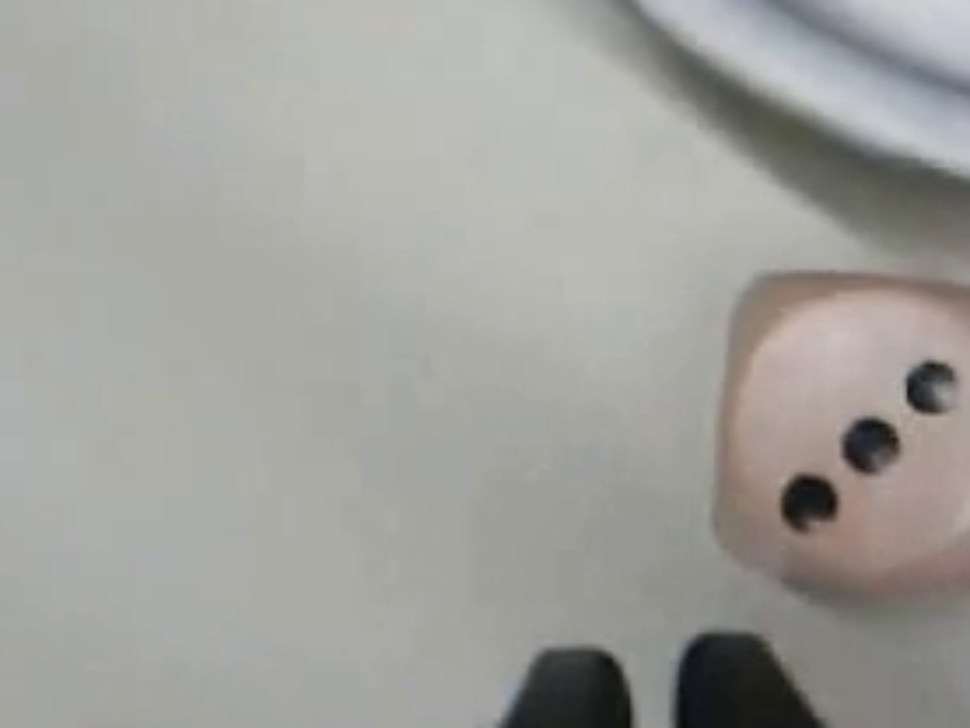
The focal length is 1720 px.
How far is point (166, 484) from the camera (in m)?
0.210
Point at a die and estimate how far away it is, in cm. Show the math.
Position in the image: (877, 386)
Edges: (864, 592), (882, 277)
Size in pixels = sqrt((882 - 864)^2 + (592 - 277)^2) = 316 px
Physical size ≈ 3.1 cm
Distance from the camera = focal length * physical size / size in pixels = 1720 * 3.1 / 316 = 16.9 cm
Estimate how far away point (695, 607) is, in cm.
19.8
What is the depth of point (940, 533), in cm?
16.6
